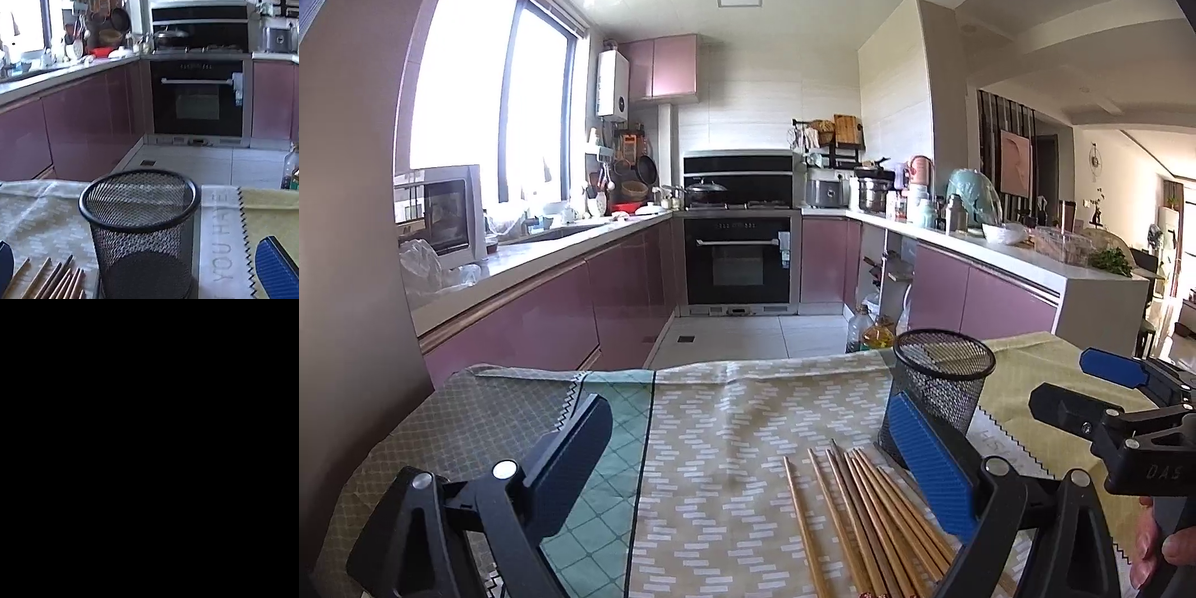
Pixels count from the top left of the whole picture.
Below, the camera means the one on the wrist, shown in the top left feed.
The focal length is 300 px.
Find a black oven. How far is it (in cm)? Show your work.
Position in the image: (196, 105)
Edges: (153, 98), (243, 98)
Apparent span = 243 − 153 = 90 px
Real span ≈ 73.8 cm
Distance = focal length × real span ÷ apparent span = 300 × 73.8 ÷ 90 = 246.0 cm
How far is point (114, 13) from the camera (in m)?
2.642
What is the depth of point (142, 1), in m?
2.600
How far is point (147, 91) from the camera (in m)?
2.424
